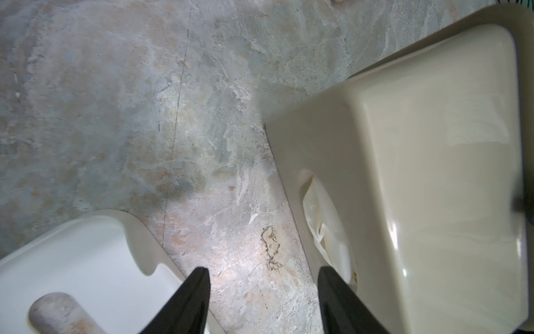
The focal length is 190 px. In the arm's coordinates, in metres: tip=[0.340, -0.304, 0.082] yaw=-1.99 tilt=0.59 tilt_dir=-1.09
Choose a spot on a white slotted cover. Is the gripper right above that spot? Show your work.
White slotted cover: pixel (72, 255)
Where the gripper would land: (232, 232)
Gap right in the image ~ -0.105 m
Gap up in the image ~ -0.001 m
Image right, in the arm's axes = (cos(yaw), sin(yaw)) = (cos(-1.99), sin(-1.99)) = (-0.407, -0.913)
Image up, in the arm's axes = (-sin(yaw), cos(yaw)) = (0.913, -0.407)
Move = gap right * image right + gap up * image up = -0.105 * (-0.407, -0.913) + (-0.001) * (0.913, -0.407) = (0.042, 0.096) m
New position = tip + move = (0.340, -0.304) + (0.042, 0.096) = (0.382, -0.208) m
Distance to move = sqrt(0.042**2 + 0.096**2) = 0.105 m
Lined up (within 0.02 m)? 0.105 >= 0.02, so no
